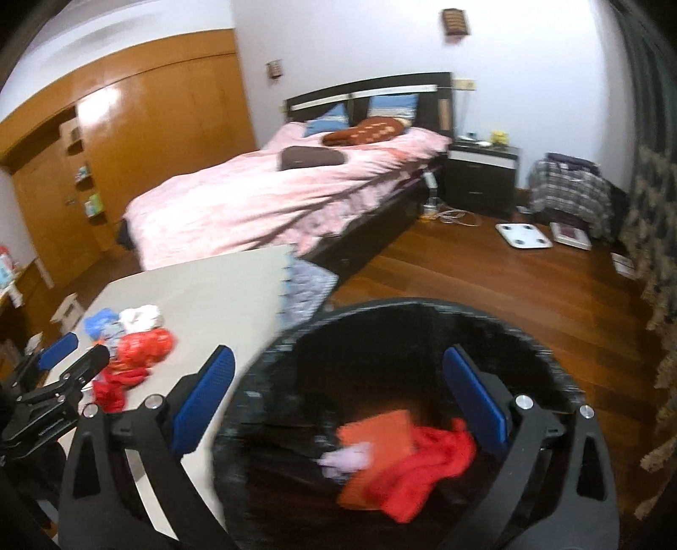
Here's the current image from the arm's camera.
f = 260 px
What's the camera's distance to the crumpled red wrapper seen at [427, 470]? -> ~22.2cm
What's the depth of the pale scrap seen at [347, 458] in this frame? -> ~26.7cm
Quick one: depth of the black bin seen at [374, 359]? -> ~31.6cm
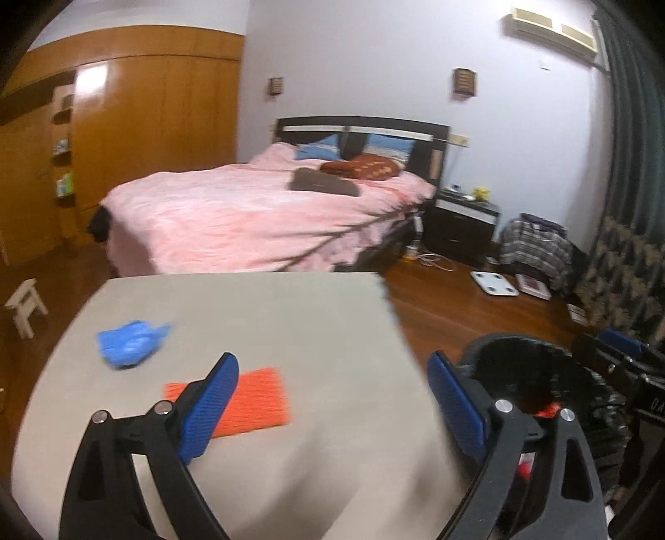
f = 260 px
What's the camera's distance to the pink cover seen at [258, 212]? -> ~73.3cm
What's the depth of pixel [186, 118] in this frame? -> ~224.5cm
Quick one: depth of the grey table seen at [290, 315]? -> ~36.9cm
